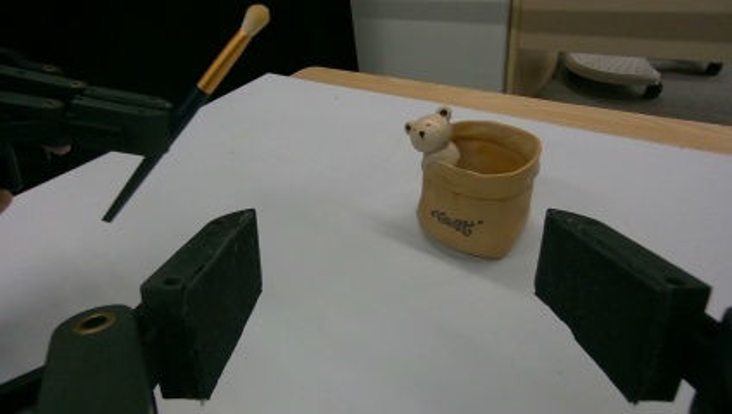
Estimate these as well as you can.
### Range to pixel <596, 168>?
34 centimetres

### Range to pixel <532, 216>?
30 centimetres

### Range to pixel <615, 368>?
7 centimetres

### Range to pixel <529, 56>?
148 centimetres

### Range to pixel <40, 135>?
17 centimetres

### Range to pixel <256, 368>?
24 centimetres

